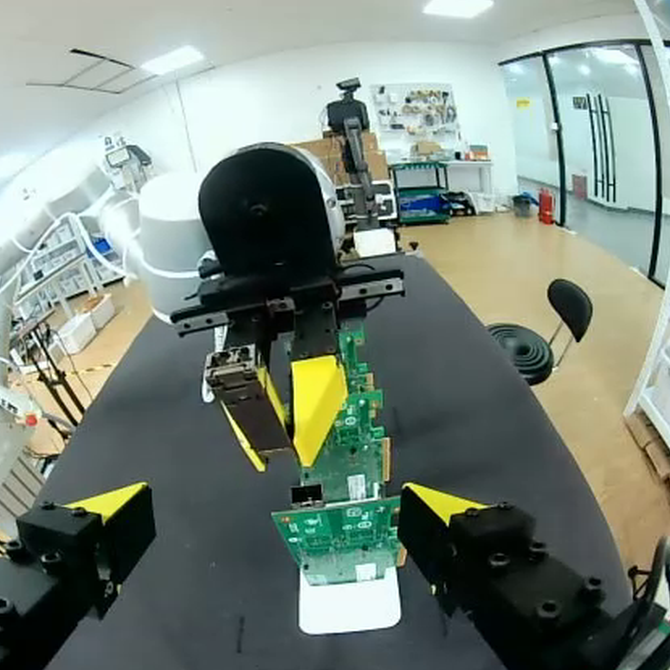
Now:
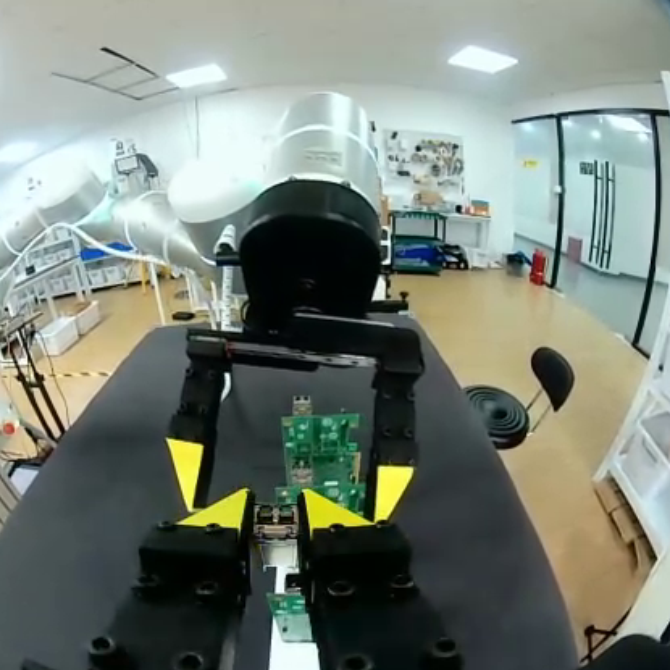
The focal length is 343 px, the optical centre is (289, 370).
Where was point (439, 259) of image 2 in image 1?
[446, 207]
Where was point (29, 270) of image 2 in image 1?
[37, 275]
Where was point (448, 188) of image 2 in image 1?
[444, 136]
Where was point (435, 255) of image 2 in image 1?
[440, 204]
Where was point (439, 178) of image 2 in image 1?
[434, 127]
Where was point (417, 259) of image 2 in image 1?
[423, 209]
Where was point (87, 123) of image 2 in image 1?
[71, 125]
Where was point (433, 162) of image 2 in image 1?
[425, 112]
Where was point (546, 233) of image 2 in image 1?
[549, 171]
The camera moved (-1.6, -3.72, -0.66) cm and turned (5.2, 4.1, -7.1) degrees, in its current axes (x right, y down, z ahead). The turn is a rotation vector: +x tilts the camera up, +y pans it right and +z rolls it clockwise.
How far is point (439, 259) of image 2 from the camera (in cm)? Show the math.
Same point in image 1: (446, 207)
Lens distortion: too large to triangulate
Depth by eye ≈ 366.4 cm
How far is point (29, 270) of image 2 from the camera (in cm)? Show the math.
Same point in image 1: (37, 275)
Lens distortion: too large to triangulate
Depth by eye ≈ 259.1 cm
